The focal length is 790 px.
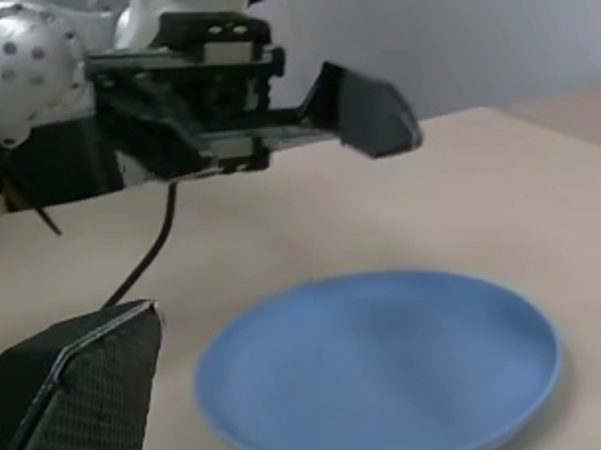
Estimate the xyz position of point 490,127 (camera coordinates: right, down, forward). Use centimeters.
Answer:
(20.9, -10.7, 84.5)

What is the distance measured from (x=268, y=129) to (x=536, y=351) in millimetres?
177

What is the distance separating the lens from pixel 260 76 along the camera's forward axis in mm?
339

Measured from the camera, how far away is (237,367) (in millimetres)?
428

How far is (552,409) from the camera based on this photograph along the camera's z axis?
373 millimetres

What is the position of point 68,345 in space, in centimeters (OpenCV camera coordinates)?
(-2.3, 1.2, 7.8)

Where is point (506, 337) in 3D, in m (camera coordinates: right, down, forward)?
(0.111, 0.060, 0.409)

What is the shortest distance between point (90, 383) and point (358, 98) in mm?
265

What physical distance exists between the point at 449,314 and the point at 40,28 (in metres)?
0.259

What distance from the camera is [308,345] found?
45.1 centimetres

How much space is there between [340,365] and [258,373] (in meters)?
0.045

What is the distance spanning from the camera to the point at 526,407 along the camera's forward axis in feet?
1.134

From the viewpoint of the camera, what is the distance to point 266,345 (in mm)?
448

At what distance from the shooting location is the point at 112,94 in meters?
0.322

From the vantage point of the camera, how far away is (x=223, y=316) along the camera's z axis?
0.520m

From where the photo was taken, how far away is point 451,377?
0.397 meters
